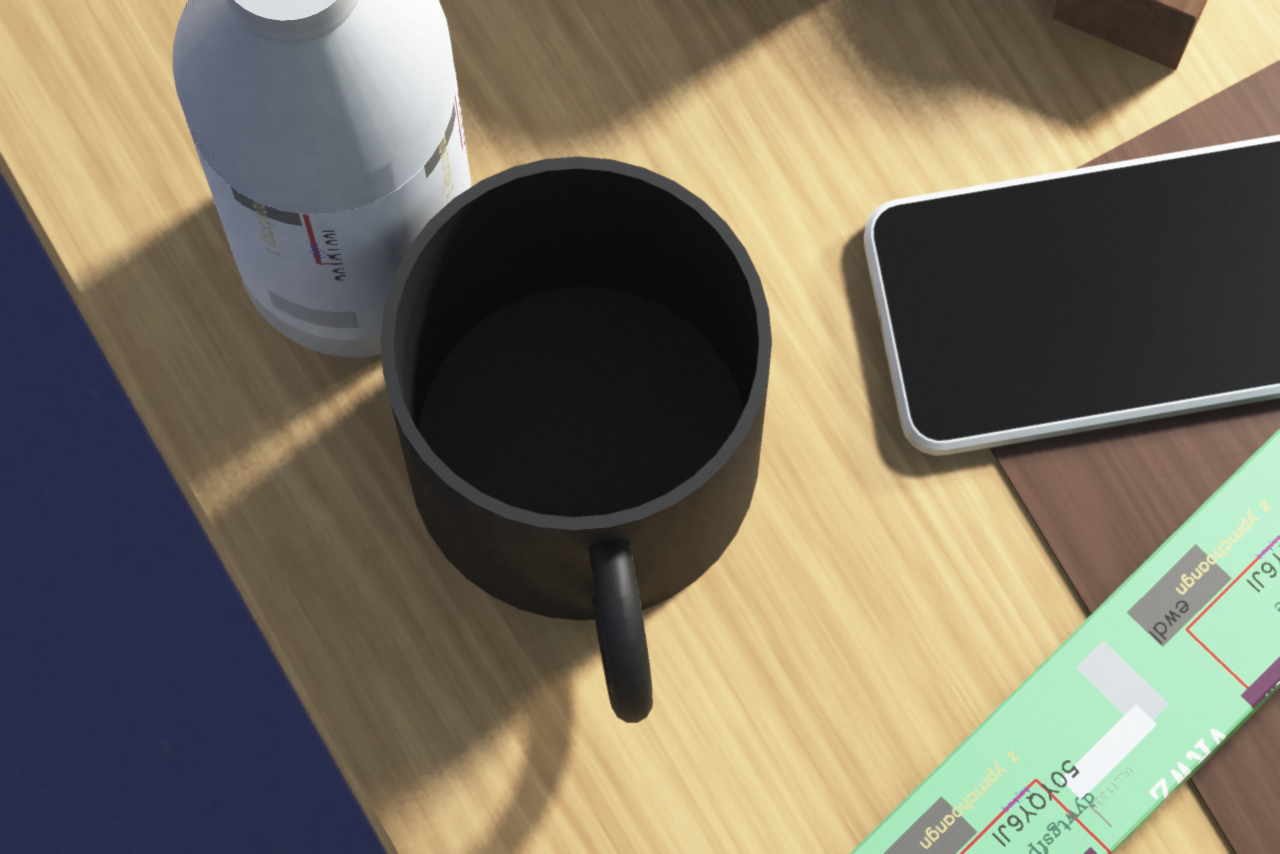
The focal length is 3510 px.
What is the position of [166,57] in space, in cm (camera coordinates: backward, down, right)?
(-93.1, -9.8, -12.6)

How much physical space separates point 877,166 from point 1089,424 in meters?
0.090

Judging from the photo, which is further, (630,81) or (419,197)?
(630,81)

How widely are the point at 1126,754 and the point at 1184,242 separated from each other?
0.474 ft

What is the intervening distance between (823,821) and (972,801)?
5.2cm

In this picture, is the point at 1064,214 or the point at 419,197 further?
the point at 1064,214

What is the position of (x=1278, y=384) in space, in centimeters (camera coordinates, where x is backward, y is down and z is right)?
(-89.5, -1.1, 16.3)

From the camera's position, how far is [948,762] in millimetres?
839

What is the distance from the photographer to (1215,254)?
2.968 ft

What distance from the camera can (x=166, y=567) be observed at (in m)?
1.788

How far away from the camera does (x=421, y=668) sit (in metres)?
0.885

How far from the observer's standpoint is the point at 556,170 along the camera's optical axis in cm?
82.5

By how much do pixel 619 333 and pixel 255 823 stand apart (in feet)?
2.934

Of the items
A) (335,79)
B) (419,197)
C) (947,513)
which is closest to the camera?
(335,79)

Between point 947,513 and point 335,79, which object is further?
point 947,513

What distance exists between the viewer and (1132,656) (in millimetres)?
846

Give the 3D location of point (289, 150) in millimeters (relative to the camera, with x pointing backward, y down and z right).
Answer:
(-777, -61, -78)

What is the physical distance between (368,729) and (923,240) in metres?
0.190

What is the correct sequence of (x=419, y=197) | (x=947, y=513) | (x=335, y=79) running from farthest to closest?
1. (x=947, y=513)
2. (x=419, y=197)
3. (x=335, y=79)

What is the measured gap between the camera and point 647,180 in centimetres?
82.4

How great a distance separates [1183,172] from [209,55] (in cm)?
27.4

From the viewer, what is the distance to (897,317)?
2.953 feet

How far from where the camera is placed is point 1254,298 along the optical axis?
2.957 feet
